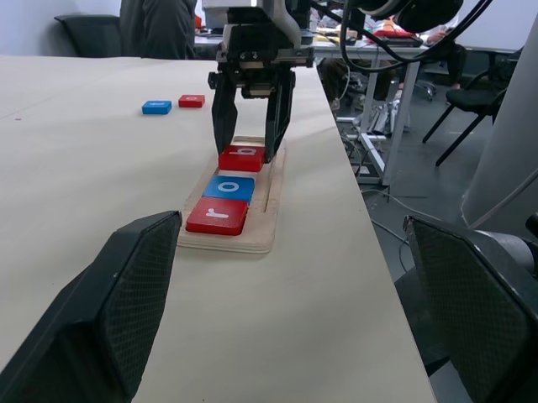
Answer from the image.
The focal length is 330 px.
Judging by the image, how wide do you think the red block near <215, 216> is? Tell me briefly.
Around 3.1 centimeters, I'd say.
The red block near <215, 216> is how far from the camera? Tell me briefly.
That's 19.1 centimeters.
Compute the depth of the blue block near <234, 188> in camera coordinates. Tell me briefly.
Roughly 21.7 centimeters from the viewpoint.
